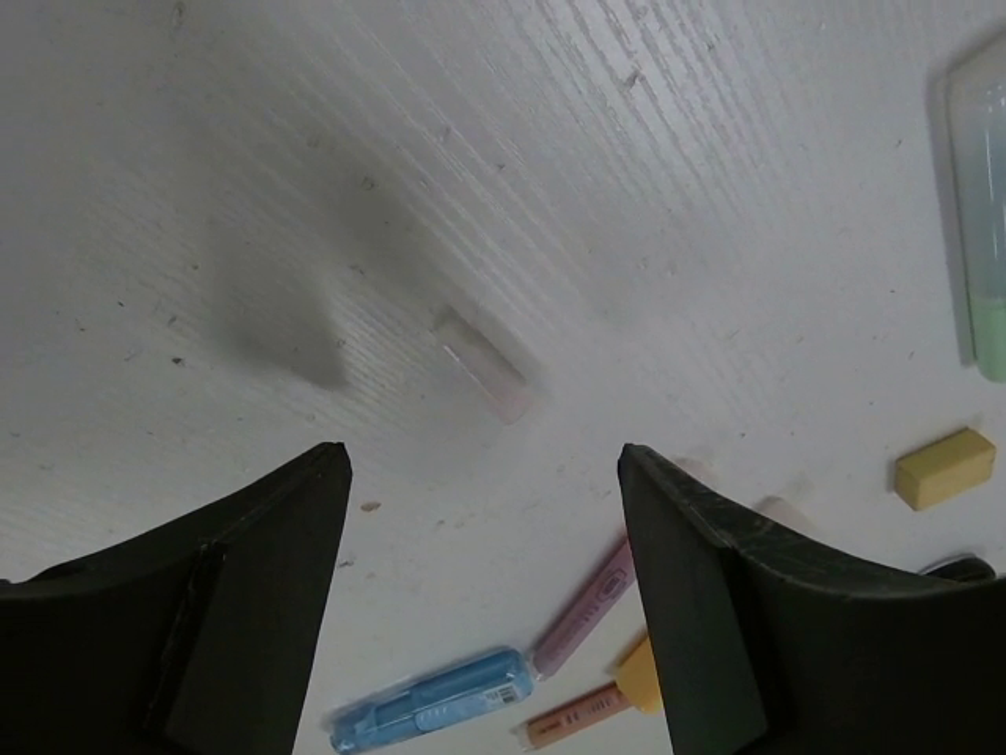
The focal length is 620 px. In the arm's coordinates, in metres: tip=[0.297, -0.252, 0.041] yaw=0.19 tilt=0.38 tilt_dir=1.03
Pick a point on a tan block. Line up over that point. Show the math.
Tan block: pixel (948, 467)
Going straight down, the gripper lands at: (461, 391)
Offset right in the image ≈ 0.185 m
Offset up in the image ≈ -0.063 m
Image right, in the arm's axes = (cos(yaw), sin(yaw)) = (cos(0.19), sin(0.19)) = (0.982, 0.189)
Image up, in the arm's axes = (-sin(yaw), cos(yaw)) = (-0.189, 0.982)
Move = offset right × image right + offset up × image up = 0.185 × (0.982, 0.189) + (-0.063) × (-0.189, 0.982) = (0.194, -0.027) m
Goal = tip + move = (0.297, -0.252) + (0.194, -0.027) = (0.491, -0.279) m
Distance to move = √(0.194² + (-0.027)²) = 0.196 m
Lined up before moving (within 0.02 m)? 0.196 ≥ 0.02, so no
